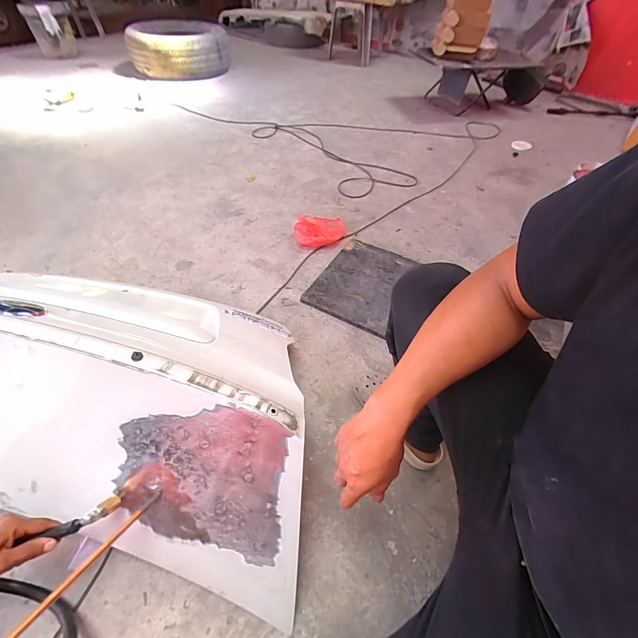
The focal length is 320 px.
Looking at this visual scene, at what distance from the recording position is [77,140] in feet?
4.736

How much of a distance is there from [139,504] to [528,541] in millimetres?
540

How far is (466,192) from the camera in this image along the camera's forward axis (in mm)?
1569

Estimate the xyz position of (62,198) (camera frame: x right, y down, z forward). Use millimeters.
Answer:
(-977, -458, 1229)

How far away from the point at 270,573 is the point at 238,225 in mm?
1046

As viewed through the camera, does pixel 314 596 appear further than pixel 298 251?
No

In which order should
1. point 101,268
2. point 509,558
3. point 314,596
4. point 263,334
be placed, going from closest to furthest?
point 509,558
point 314,596
point 263,334
point 101,268

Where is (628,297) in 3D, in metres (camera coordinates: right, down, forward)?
(0.214, -0.015, 0.223)

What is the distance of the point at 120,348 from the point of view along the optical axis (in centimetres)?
52.0

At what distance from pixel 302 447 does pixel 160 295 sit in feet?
1.907

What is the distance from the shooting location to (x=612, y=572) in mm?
211

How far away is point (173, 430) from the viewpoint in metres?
0.512

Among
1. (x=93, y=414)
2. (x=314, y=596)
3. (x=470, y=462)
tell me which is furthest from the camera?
(x=314, y=596)

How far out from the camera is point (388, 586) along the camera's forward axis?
1.897ft

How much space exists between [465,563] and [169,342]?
1.852 ft

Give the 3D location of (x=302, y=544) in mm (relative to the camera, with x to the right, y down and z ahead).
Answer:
(-32, 429, 612)

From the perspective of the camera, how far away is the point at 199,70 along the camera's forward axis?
189.5 cm

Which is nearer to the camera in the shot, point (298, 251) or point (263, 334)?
point (263, 334)

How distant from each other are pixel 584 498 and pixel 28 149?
6.513ft

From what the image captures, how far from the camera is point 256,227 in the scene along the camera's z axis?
122.4 cm

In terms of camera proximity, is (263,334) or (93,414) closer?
(93,414)

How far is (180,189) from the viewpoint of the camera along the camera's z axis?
128.0 centimetres

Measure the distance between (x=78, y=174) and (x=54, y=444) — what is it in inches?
50.27
